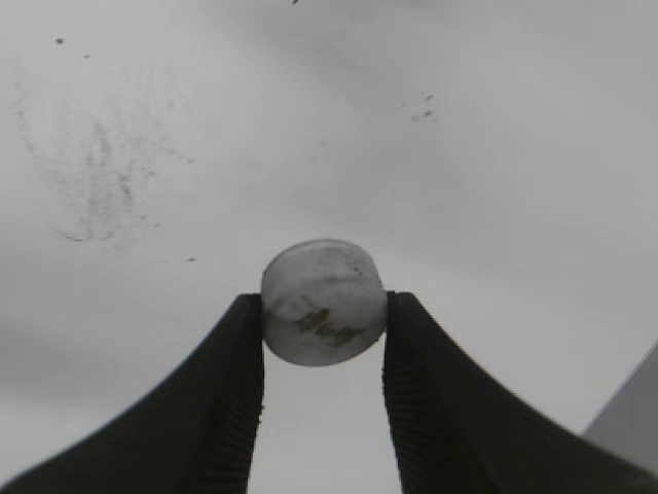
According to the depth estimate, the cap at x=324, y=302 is 4.4 in from the camera.
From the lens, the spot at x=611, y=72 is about 12.4 in away.
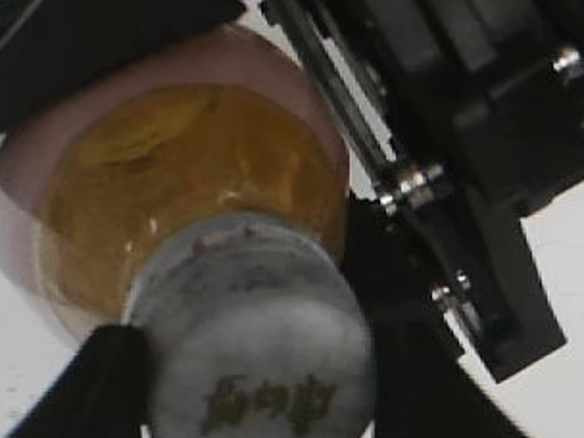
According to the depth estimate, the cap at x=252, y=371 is 4.3 in from the camera.
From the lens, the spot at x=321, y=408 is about 4.4 in away.
